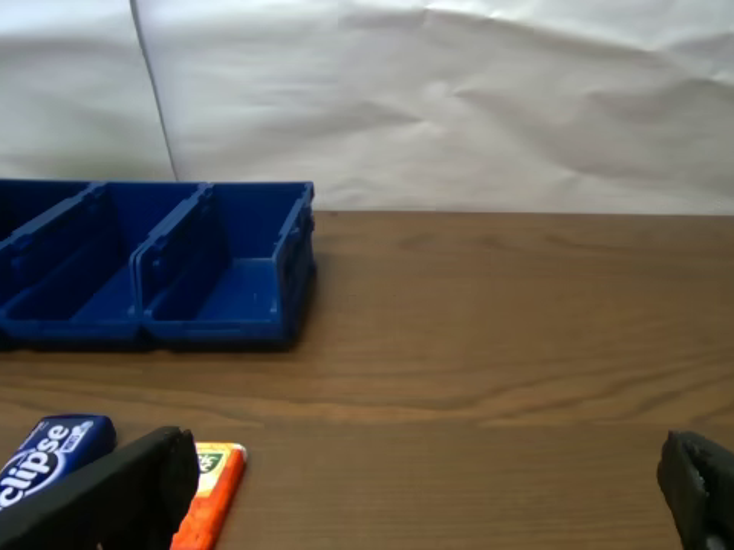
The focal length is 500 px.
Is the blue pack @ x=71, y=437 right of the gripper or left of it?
left
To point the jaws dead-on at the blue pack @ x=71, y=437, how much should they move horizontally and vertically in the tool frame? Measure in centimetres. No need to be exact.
left: 20 and down: 13
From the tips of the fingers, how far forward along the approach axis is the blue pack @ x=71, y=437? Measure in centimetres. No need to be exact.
12
